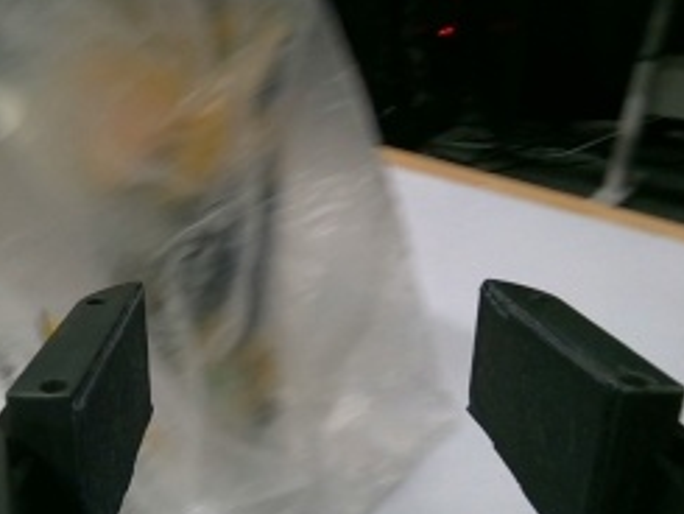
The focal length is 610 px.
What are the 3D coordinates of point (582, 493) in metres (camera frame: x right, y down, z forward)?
(0.029, 0.029, 0.077)

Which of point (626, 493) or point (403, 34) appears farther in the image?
point (403, 34)

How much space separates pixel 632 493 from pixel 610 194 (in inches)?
72.35

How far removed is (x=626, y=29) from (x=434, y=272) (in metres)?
1.891

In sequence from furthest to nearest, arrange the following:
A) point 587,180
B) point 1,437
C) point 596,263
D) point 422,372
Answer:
point 587,180, point 596,263, point 422,372, point 1,437

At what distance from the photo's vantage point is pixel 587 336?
3.33 inches

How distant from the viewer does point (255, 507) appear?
274 mm

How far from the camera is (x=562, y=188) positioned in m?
1.867

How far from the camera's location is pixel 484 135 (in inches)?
85.62

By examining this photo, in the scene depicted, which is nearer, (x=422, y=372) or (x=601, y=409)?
(x=601, y=409)

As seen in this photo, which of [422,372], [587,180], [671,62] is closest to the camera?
[422,372]

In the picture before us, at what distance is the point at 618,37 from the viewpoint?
202.0 cm

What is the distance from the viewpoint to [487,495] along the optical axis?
287mm

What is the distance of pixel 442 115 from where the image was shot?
222.8 cm

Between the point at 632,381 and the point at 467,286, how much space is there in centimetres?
34.8

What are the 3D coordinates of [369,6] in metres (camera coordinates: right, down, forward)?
(0.069, -0.678, 1.698)

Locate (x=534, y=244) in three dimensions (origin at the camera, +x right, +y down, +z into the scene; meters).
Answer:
(0.135, -0.009, 0.457)

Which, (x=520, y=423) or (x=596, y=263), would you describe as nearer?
(x=520, y=423)

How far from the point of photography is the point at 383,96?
191.1cm

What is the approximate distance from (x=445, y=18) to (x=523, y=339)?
87.07 inches

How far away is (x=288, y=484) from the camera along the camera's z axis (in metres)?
0.284
